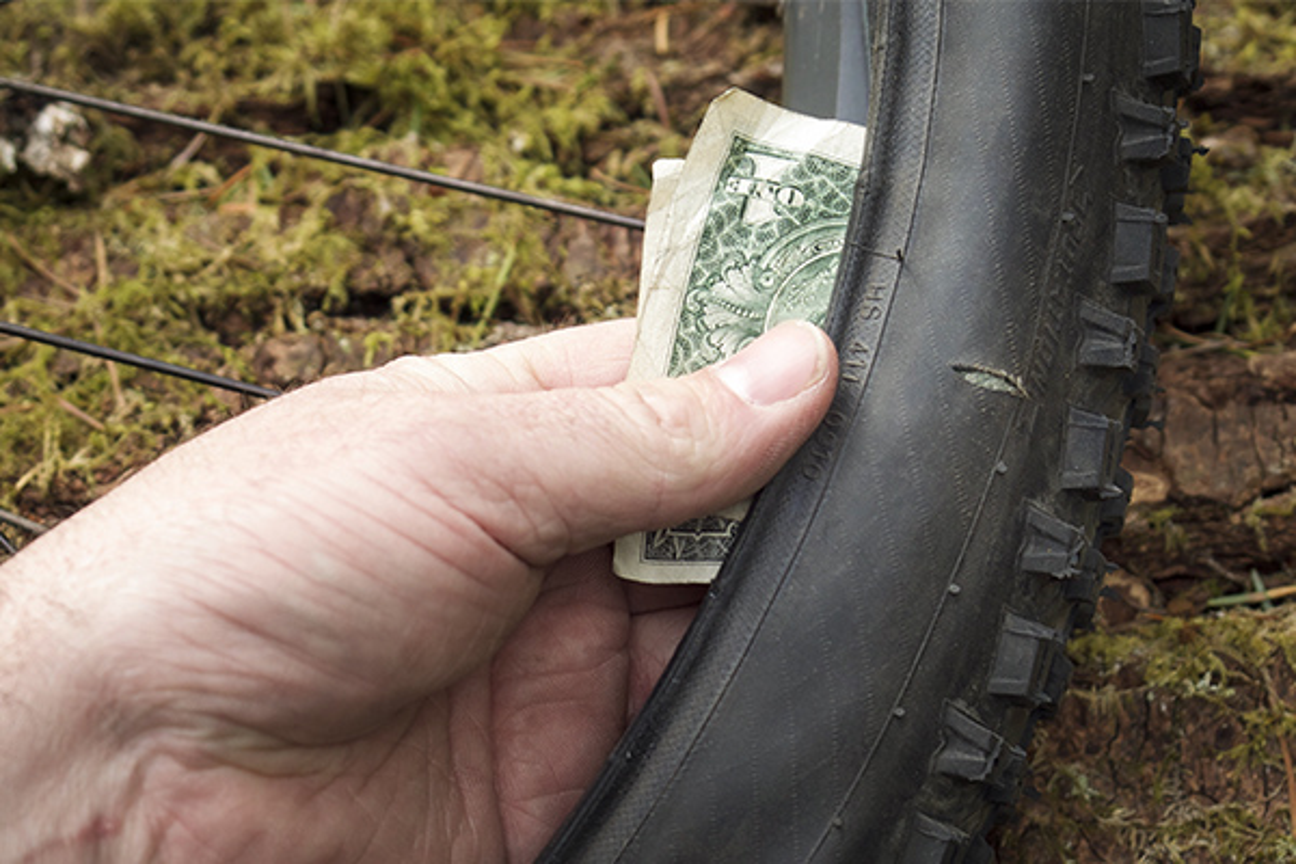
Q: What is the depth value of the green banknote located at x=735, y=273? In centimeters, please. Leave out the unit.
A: 19.5
